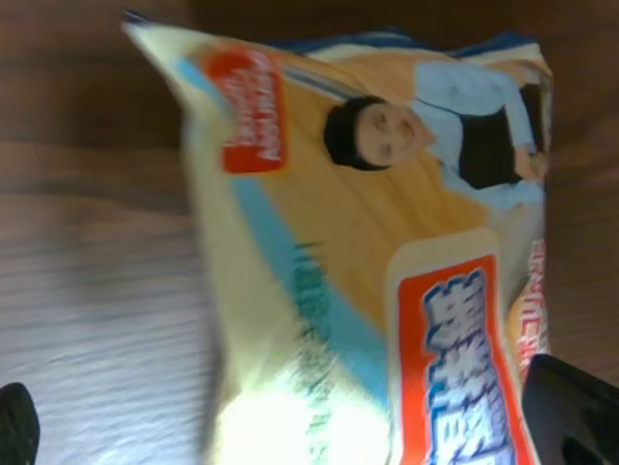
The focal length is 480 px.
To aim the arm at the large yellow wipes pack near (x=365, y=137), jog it 23 mm to the right and 47 mm up.
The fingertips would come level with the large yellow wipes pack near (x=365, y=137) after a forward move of 35 mm.
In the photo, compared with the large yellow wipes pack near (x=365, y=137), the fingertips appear lower.
